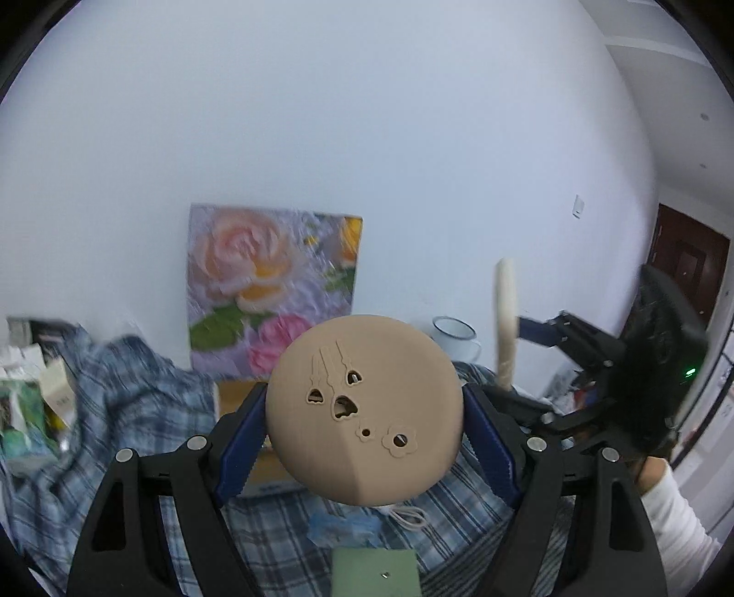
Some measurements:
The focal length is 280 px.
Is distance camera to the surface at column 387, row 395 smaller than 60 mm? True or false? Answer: False
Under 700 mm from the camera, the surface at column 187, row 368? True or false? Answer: True
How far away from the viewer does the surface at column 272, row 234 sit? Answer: ~431 mm
